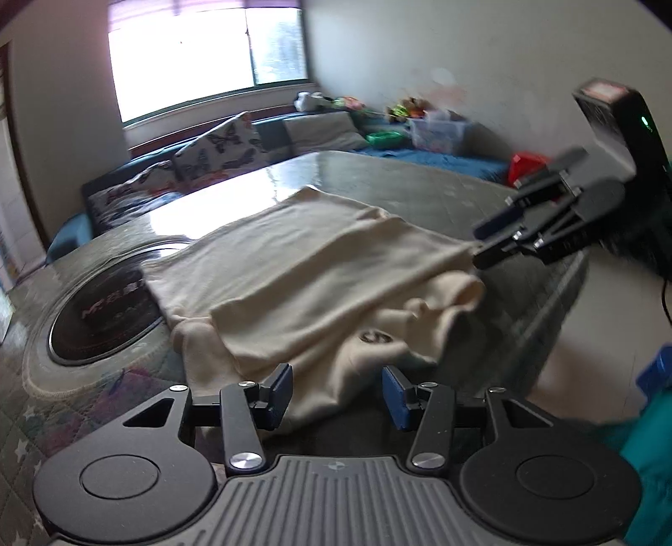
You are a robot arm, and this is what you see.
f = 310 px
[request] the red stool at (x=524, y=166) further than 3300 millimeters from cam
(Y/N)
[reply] N
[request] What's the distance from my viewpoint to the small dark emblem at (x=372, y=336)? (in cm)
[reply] 19.2 centimeters
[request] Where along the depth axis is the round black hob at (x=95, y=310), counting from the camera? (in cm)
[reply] 29.6 centimeters
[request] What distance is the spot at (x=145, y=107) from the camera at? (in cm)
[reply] 199.6 centimeters
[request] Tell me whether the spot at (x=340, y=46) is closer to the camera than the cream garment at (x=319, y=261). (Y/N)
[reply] N
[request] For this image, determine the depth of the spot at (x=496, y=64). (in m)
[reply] 1.427 meters
